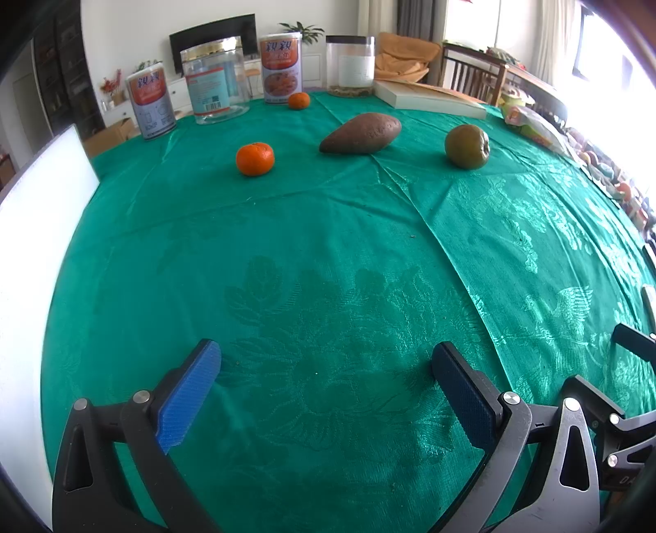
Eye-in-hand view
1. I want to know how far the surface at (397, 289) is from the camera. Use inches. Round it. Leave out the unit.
5
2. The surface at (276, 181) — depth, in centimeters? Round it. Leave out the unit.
19
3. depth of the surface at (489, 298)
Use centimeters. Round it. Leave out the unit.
13
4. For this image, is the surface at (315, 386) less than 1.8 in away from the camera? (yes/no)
no
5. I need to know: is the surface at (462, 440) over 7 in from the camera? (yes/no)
no
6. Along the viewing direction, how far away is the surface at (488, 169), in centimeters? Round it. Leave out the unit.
22
